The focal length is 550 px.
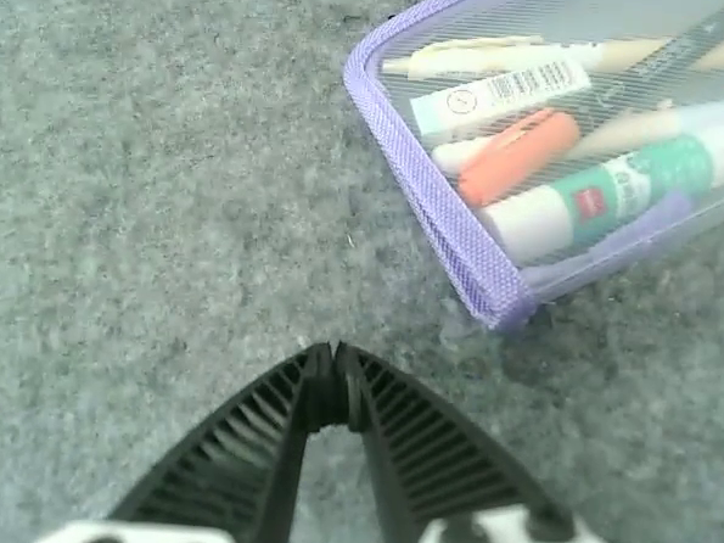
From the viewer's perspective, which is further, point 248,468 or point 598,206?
point 598,206

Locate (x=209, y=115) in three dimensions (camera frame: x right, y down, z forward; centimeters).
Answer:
(-5.8, -5.9, 21.0)

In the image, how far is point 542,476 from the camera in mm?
153

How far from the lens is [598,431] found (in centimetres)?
15.6

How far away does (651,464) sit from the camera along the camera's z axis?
15.2 cm

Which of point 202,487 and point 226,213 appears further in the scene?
point 226,213

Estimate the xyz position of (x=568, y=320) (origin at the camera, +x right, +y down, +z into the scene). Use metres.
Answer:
(0.063, 0.015, 0.168)

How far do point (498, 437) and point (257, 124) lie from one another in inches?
5.42

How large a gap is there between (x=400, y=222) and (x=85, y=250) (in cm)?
10.9

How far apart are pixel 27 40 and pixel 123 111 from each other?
63mm

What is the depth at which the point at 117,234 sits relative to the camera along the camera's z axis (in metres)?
0.193

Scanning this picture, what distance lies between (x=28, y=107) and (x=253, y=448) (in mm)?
191

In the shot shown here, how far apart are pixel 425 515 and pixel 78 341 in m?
0.141

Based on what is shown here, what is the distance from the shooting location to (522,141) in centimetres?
16.9

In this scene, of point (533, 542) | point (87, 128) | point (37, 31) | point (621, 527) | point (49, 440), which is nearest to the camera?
point (533, 542)

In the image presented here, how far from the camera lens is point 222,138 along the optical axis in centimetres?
20.5

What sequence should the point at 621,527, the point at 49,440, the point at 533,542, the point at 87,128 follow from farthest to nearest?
the point at 87,128
the point at 49,440
the point at 621,527
the point at 533,542

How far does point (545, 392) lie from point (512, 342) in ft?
0.056

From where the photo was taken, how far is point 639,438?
0.507 ft

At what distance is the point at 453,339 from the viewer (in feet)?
0.555

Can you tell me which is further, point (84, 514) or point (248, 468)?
point (84, 514)

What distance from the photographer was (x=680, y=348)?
162 mm

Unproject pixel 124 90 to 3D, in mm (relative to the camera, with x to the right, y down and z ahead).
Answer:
(-93, -71, 217)
